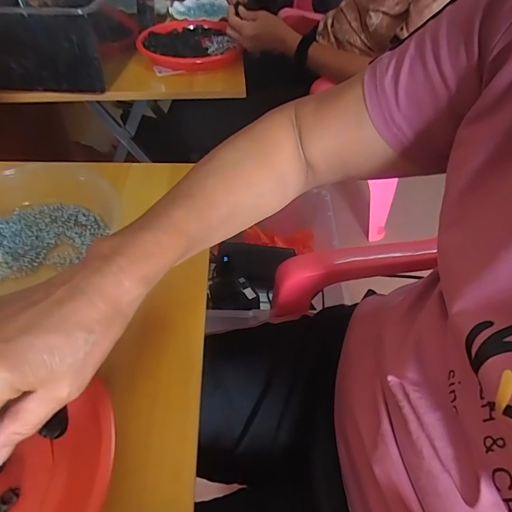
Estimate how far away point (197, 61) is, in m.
0.84
